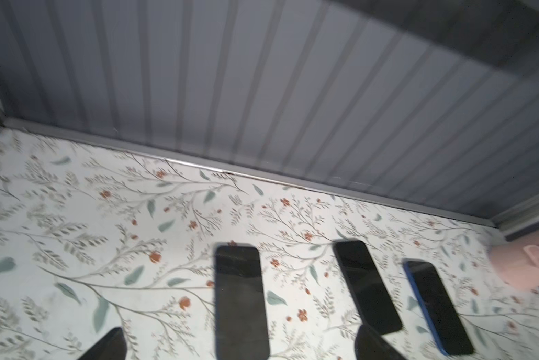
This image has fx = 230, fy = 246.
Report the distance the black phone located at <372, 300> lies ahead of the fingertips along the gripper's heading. 21.1 centimeters
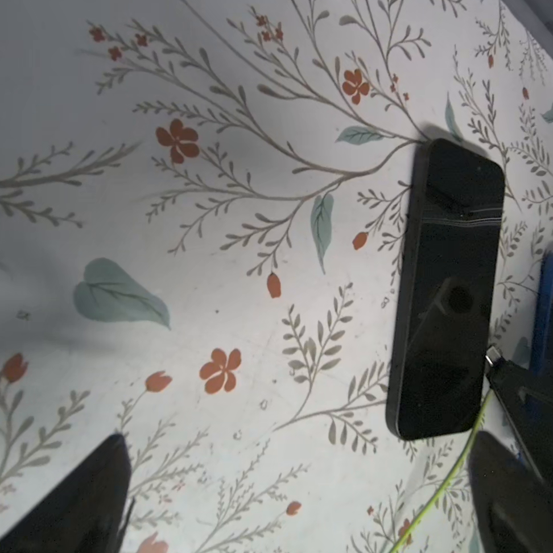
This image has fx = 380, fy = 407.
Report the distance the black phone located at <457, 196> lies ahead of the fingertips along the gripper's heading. 13.7 centimeters
